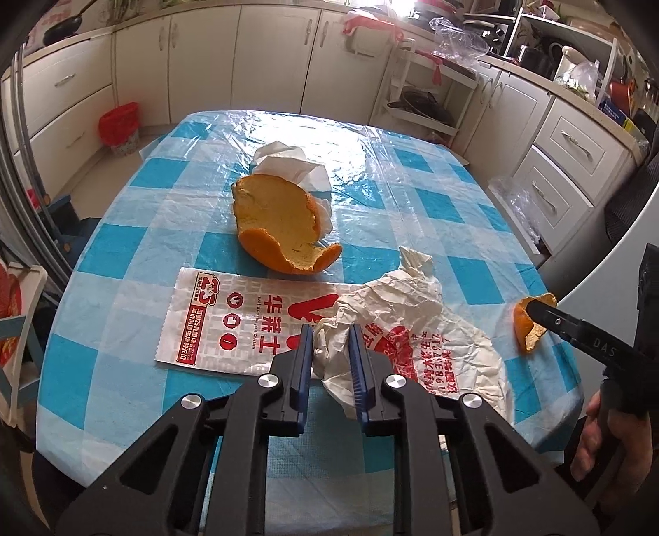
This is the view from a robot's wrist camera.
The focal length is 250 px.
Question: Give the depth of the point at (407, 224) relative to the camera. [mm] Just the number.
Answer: 244

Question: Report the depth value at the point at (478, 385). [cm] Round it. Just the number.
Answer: 11

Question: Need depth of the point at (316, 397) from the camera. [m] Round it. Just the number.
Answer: 0.13

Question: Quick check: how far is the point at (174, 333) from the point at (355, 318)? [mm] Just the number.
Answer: 107

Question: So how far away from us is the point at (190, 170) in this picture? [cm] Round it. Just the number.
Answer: 23

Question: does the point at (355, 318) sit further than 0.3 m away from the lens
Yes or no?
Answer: no

